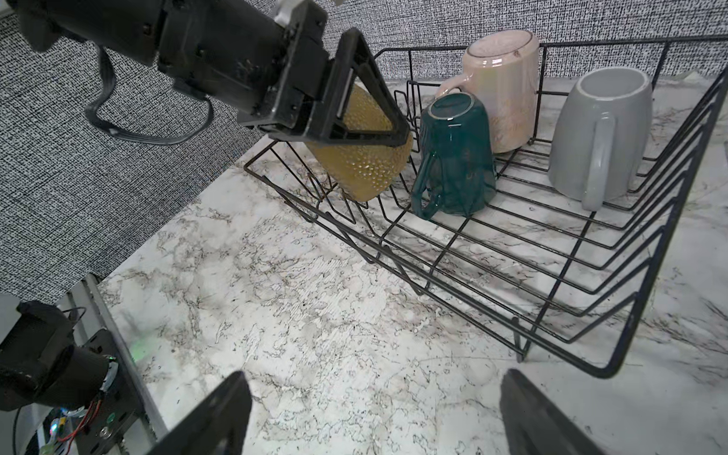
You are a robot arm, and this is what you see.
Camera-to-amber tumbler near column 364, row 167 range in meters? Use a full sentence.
The camera depth at the amber tumbler near column 364, row 167 is 0.226 m.

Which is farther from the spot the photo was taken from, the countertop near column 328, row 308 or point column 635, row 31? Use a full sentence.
Depth comparison of the countertop near column 328, row 308 and point column 635, row 31: the farther is point column 635, row 31.

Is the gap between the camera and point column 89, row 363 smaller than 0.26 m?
No.

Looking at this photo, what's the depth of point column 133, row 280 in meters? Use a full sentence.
In camera coordinates, point column 133, row 280 has a depth of 0.562 m.

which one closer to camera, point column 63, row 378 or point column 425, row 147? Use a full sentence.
Depth-wise, of point column 63, row 378 and point column 425, row 147, the nearer is point column 425, row 147.

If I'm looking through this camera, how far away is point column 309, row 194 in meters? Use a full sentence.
The camera is separated from point column 309, row 194 by 0.536 m.

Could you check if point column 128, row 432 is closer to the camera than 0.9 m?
Yes.

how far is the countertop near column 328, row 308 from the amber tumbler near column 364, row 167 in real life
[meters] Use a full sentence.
The direct distance between the amber tumbler near column 364, row 167 and the countertop near column 328, row 308 works out to 0.204 m.

